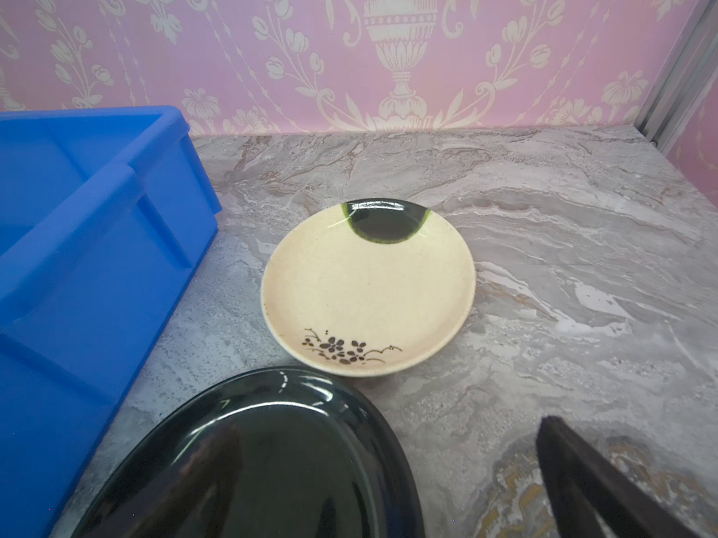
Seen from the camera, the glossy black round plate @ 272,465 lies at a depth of 15.9 cm.
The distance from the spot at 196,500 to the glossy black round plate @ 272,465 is 8.4 cm.
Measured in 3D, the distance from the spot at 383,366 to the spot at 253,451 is 7.8 cm.
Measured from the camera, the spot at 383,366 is 17.3 cm away.
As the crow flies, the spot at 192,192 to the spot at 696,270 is 38.6 cm.
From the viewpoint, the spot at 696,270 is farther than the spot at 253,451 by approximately 3.9 cm.
